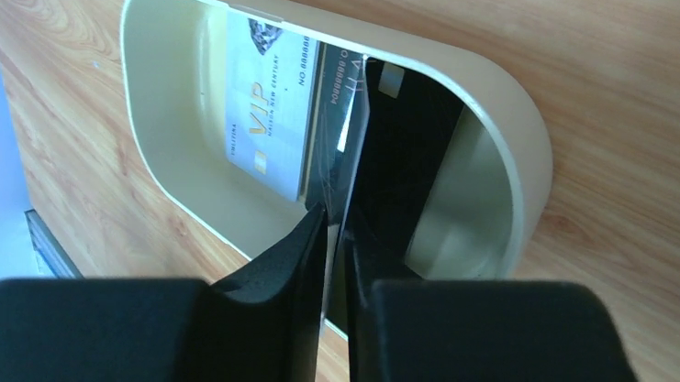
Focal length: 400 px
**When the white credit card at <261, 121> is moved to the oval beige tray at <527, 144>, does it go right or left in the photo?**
right

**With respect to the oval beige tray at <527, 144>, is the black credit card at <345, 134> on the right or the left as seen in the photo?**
left

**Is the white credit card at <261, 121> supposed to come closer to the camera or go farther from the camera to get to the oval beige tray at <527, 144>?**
closer

